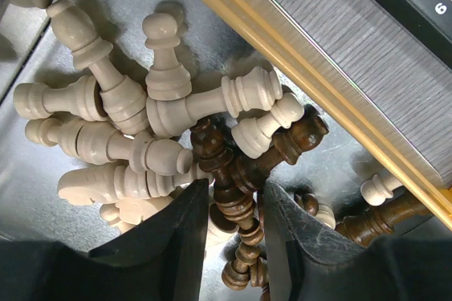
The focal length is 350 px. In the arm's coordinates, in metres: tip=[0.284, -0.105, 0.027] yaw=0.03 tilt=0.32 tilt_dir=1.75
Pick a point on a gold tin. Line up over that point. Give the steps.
Gold tin: at (303, 83)
Where the gripper would land: (232, 186)
Error right in the picture: about 0.020 m
Error up in the picture: about 0.065 m
Picture right, in the arm's axes = (cos(yaw), sin(yaw)) = (cos(0.03), sin(0.03)) = (1.000, 0.030)
Picture up, in the arm's axes = (-sin(yaw), cos(yaw)) = (-0.030, 1.000)
Move = error right * picture right + error up * picture up = 0.020 * (1.000, 0.030) + 0.065 * (-0.030, 1.000) = (0.018, 0.066) m
New position = tip + move = (0.284, -0.105) + (0.018, 0.066) = (0.302, -0.039) m
Length of the move = sqrt(0.018^2 + 0.066^2) = 0.068 m
Lined up already (within 0.02 m)? 0.068 >= 0.02, so no
